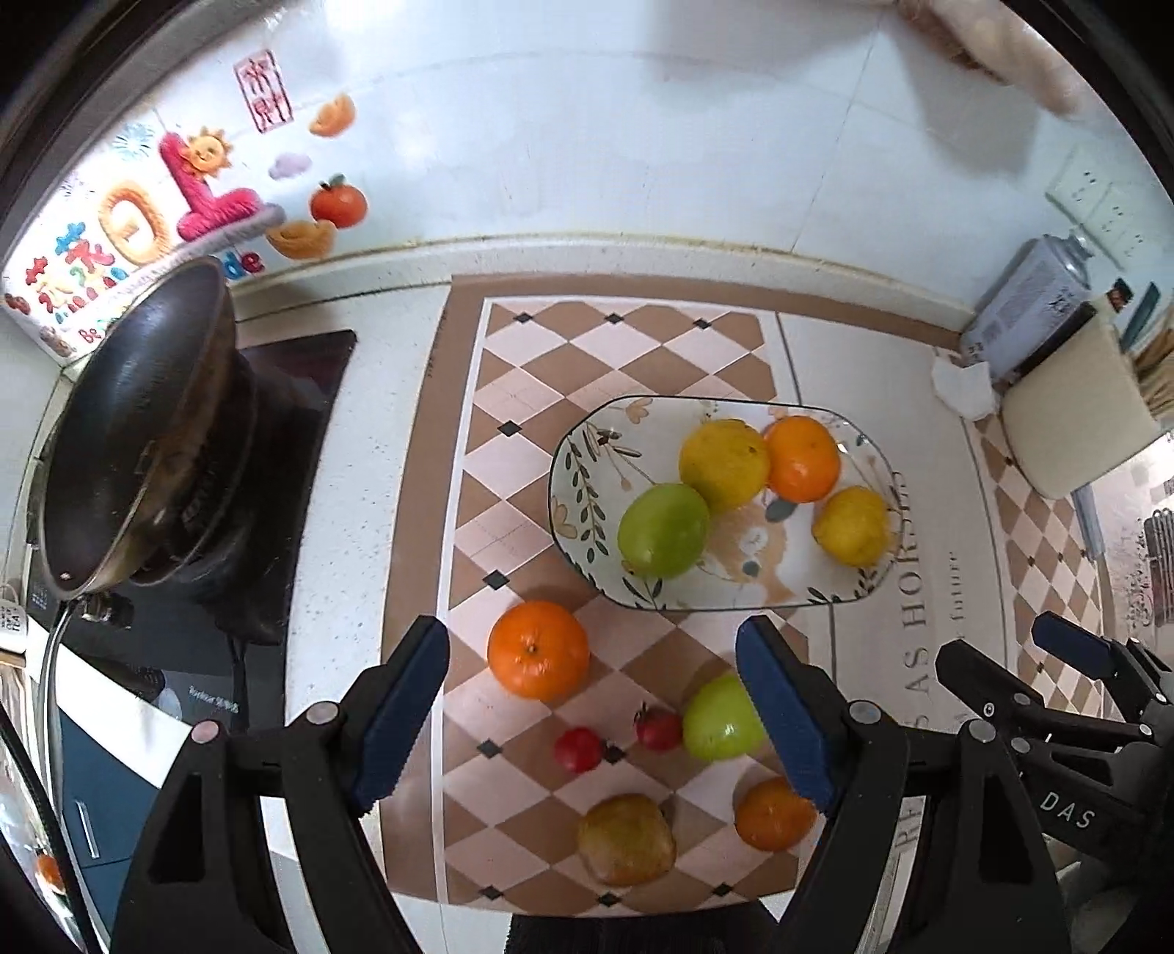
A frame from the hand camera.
An arrow in the image starts at the orange located at 540,654 and ends at the black stovetop. Ignoring vertical movement, which way does it point, left or right?
left
Would moving the black stovetop rightward in the camera view bring it horizontally closer to the orange located at 540,654?
yes
